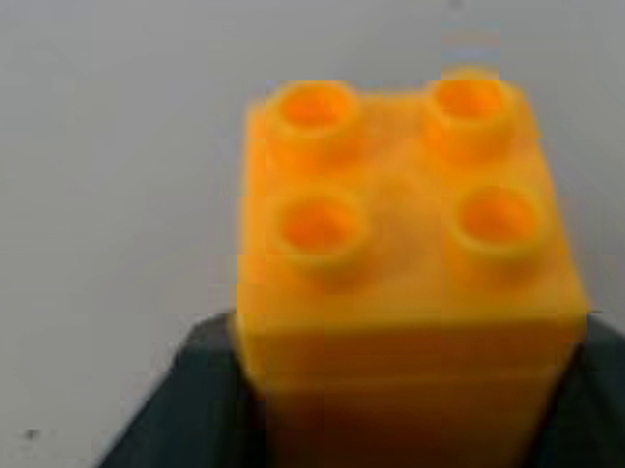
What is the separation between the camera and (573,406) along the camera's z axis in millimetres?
71

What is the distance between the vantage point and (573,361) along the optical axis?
0.071 m

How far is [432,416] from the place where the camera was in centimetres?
7.6

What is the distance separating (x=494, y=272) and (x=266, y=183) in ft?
0.088

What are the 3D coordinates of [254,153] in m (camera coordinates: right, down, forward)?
(-0.007, -0.009, 0.084)

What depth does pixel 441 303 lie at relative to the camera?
0.220ft

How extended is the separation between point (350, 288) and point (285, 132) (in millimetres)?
20

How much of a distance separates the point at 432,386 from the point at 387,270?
0.013m

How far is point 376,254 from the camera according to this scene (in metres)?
0.071

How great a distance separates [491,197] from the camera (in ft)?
0.236

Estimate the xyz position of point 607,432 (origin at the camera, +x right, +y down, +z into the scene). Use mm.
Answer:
(27, 18, 64)

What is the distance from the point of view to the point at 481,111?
0.083 meters

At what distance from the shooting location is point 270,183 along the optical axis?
79mm

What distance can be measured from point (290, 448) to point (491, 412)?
0.023 meters

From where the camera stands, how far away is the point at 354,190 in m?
0.077

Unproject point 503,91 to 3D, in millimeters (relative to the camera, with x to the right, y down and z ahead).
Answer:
(21, -16, 80)

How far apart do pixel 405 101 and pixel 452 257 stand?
26 millimetres
